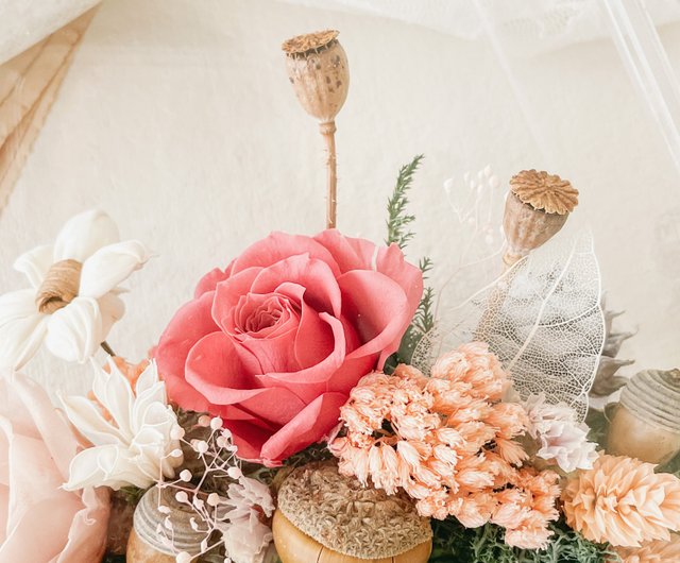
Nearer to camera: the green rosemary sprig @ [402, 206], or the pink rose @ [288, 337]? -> The pink rose
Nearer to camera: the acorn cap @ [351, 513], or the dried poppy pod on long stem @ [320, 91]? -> The acorn cap
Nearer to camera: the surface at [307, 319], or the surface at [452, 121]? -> The surface at [307, 319]
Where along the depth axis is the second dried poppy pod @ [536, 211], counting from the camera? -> 24 centimeters
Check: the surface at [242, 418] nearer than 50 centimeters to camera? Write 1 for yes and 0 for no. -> 1
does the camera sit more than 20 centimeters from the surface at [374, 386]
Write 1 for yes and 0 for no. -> 1
